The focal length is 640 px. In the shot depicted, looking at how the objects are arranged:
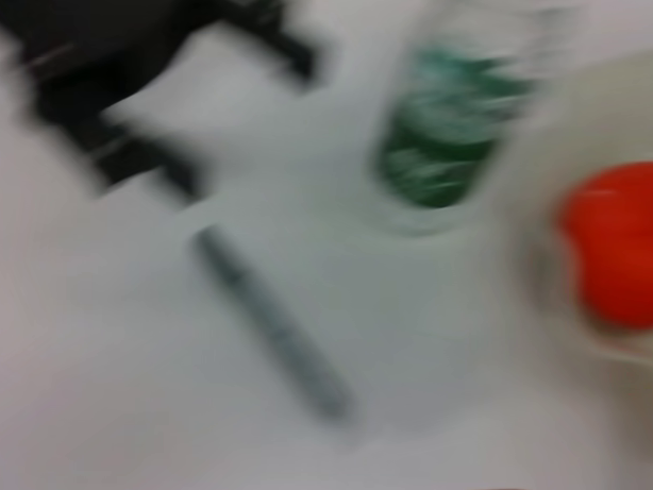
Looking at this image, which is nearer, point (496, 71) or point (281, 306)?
point (496, 71)

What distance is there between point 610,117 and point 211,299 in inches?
9.97

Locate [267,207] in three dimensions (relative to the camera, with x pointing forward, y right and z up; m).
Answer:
(0.364, -0.033, 0.021)

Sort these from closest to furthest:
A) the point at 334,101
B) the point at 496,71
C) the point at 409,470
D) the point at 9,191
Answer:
1. the point at 496,71
2. the point at 409,470
3. the point at 9,191
4. the point at 334,101

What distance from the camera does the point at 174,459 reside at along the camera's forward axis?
29.2 centimetres

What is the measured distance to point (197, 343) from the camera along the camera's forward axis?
320 mm

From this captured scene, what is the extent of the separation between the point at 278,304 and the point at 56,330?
10.7 centimetres

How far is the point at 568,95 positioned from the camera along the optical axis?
0.361m

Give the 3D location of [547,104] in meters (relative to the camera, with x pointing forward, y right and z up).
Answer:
(0.355, 0.121, 0.077)

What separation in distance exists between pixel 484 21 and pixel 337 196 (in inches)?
6.03

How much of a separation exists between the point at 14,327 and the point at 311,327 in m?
0.142

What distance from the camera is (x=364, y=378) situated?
1.057 ft

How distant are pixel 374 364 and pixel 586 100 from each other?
0.194 m

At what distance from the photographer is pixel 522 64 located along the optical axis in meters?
0.258

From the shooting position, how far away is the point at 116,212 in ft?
1.154

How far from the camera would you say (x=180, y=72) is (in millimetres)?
404

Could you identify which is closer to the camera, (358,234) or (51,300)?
(51,300)

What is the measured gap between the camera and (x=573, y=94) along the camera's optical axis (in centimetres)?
36.3

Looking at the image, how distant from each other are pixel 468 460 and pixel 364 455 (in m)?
0.051

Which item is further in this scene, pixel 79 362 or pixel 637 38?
pixel 637 38

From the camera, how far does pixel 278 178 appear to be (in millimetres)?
375

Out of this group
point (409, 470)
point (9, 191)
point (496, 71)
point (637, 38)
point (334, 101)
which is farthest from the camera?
point (637, 38)

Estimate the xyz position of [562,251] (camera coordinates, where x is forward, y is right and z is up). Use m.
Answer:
(0.321, 0.118, -0.003)
